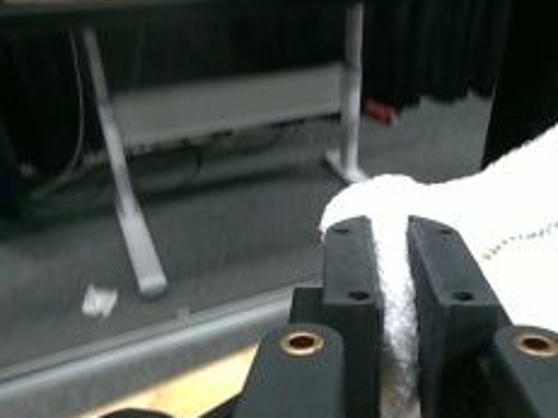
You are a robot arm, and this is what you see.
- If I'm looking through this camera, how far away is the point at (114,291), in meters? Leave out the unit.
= 1.418
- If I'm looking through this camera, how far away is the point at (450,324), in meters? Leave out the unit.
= 0.073
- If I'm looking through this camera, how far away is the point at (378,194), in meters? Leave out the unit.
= 0.111
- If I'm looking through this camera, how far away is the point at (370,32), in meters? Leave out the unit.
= 2.147
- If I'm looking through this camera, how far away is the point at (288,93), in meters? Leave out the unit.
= 1.703
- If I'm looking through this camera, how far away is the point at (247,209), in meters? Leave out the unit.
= 1.718
